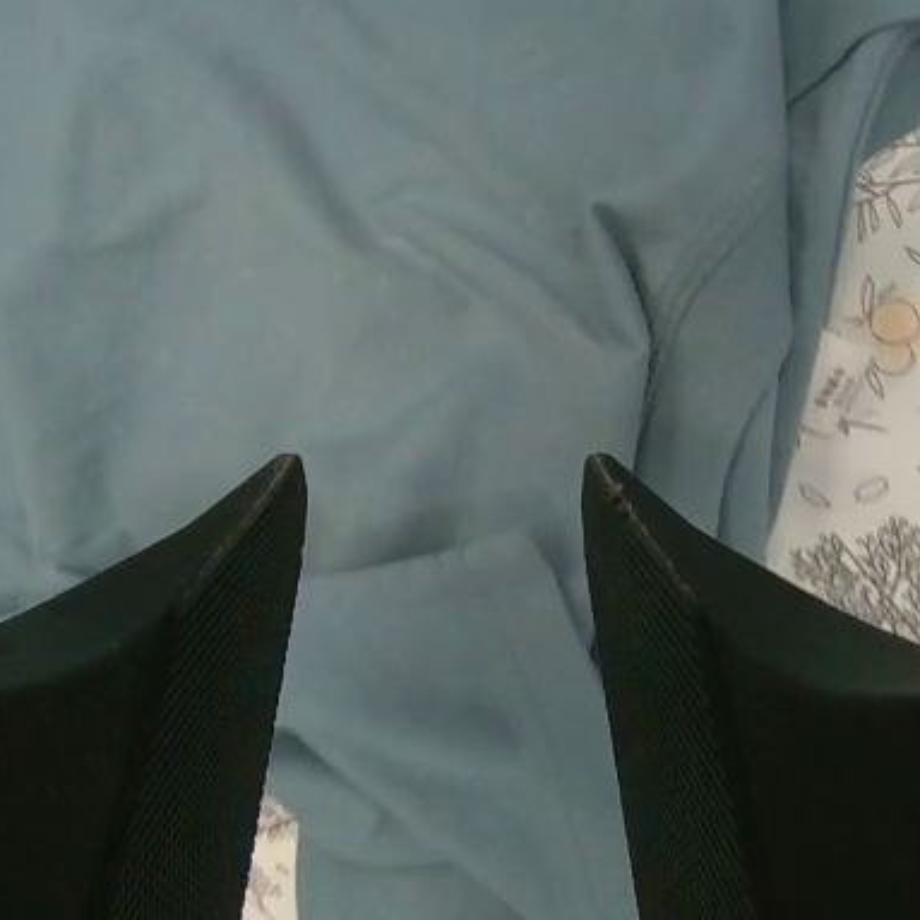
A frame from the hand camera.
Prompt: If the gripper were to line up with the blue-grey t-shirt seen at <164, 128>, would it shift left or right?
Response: Left.

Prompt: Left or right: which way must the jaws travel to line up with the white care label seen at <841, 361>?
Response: Right.

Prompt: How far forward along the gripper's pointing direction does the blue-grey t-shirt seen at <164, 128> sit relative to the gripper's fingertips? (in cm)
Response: 14.8 cm.

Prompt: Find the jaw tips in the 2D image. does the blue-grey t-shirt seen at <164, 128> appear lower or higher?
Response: Higher.

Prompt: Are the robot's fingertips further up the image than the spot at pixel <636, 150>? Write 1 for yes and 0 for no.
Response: 0.

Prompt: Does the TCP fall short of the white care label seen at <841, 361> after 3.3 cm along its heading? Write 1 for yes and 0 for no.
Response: 1

